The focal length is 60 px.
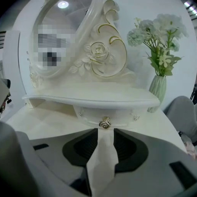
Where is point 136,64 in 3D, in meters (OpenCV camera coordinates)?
(0.112, -0.104, 0.140)

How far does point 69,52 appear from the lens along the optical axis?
6.59 inches

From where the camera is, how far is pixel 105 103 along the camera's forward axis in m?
0.077

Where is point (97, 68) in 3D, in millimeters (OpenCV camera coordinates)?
(-3, -96, 173)

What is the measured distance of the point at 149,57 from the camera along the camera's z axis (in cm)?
9.6

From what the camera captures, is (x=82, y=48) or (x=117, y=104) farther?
(x=82, y=48)

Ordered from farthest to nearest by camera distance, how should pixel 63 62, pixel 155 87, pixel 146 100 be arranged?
pixel 63 62 → pixel 155 87 → pixel 146 100

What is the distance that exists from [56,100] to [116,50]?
7.82 inches

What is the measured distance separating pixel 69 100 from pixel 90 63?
0.142m

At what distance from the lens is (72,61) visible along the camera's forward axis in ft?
0.606

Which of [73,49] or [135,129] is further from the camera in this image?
[73,49]

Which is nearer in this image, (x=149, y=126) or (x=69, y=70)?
(x=149, y=126)

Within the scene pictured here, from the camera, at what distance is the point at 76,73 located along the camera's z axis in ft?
0.693

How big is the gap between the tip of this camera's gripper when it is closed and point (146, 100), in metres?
0.093

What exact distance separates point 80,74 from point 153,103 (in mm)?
227

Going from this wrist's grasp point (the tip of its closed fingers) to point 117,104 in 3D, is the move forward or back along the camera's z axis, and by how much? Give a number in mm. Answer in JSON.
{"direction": "back", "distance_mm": 34}

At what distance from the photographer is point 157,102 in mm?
63

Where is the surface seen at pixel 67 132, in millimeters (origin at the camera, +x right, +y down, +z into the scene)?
(-89, 94, 143)

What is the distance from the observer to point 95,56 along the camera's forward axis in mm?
148

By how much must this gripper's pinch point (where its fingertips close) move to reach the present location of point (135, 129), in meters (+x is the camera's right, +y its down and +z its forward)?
(0.096, 0.032, 0.021)

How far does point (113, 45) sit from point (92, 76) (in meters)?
0.117

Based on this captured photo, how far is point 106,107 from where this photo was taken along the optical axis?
0.077 m

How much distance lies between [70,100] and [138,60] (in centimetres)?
20.7

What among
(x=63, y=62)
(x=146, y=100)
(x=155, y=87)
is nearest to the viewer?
(x=146, y=100)

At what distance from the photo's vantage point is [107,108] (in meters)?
0.077

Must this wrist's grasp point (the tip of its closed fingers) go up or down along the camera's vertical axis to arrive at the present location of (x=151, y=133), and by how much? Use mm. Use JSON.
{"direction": "down", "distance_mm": 38}

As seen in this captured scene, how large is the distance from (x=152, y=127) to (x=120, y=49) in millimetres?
240
